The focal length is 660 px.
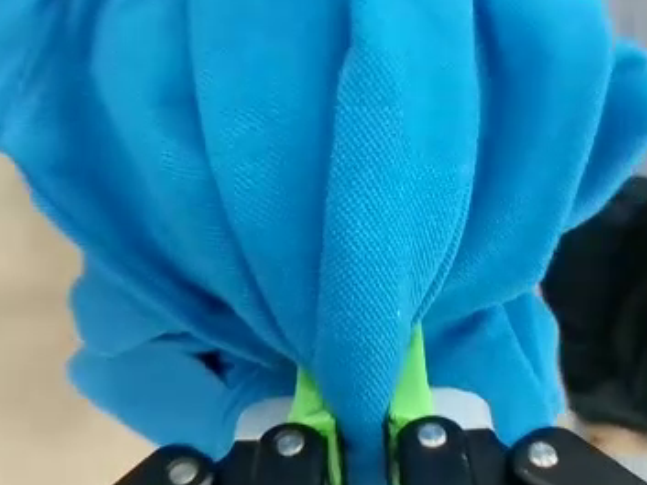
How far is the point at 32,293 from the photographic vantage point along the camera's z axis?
0.52m

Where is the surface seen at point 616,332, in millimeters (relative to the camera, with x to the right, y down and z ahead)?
(341, 108, 723)

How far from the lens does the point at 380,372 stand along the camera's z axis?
0.375 feet

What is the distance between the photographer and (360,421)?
11.7cm

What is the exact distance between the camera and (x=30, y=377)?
0.52 metres

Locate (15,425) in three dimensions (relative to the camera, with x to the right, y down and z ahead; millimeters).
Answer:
(-265, 157, 514)

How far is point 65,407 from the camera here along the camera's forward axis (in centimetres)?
52.7

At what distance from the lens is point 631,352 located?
711 mm

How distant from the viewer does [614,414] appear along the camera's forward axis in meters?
0.80

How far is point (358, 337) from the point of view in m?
0.11

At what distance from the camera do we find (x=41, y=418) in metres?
0.52

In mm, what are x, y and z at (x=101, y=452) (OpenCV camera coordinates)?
(-194, 183, 538)
